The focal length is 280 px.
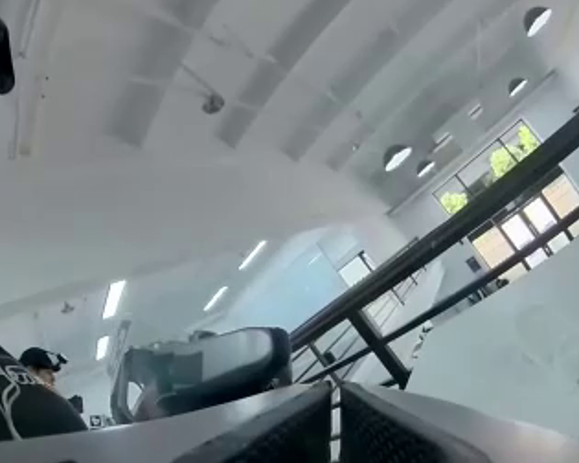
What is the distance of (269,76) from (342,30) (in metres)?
1.297

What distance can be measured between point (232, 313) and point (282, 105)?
4.775 metres

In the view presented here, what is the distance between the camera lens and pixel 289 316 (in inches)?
242.72

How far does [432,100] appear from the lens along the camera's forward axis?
589.2 cm

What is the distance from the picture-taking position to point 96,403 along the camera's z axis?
15.528 ft

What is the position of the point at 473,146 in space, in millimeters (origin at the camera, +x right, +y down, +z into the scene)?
(4871, -2428, 6386)

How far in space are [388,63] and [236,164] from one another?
3.245 meters

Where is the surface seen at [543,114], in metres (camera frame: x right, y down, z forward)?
(6.053, -3.066, 4.895)

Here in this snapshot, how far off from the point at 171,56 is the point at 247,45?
105.4cm

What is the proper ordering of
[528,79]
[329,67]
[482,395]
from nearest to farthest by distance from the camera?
[482,395] < [329,67] < [528,79]

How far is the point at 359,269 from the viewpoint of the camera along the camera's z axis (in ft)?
20.594

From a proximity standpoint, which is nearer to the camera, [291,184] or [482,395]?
[482,395]

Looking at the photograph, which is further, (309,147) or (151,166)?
(309,147)

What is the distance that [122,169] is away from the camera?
3122 millimetres

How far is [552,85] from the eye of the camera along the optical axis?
453.4cm

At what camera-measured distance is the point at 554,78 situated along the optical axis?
4.456 m

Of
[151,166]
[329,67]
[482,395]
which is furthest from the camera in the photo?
[329,67]

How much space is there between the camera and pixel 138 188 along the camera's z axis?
10.527ft

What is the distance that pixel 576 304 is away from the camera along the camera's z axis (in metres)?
0.345

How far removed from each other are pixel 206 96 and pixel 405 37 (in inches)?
146.74

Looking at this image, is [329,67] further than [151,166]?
Yes

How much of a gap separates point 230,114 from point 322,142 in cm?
217.2

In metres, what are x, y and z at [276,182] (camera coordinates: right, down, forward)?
(-0.240, -0.877, 5.035)
